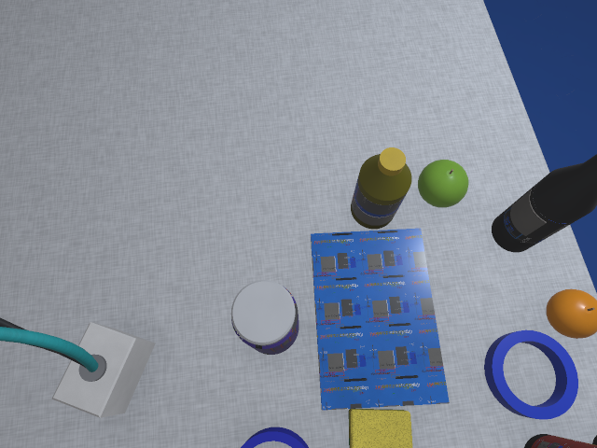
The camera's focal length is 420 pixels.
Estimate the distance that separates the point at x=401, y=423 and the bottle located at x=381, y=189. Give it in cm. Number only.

27.6

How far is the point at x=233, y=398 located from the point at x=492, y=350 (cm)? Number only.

33.2

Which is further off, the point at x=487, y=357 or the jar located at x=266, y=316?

point at x=487, y=357

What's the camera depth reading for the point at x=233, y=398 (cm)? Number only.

52.2

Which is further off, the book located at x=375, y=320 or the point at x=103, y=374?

book located at x=375, y=320

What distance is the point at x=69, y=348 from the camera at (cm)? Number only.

40.4

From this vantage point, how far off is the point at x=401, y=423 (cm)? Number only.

48.5

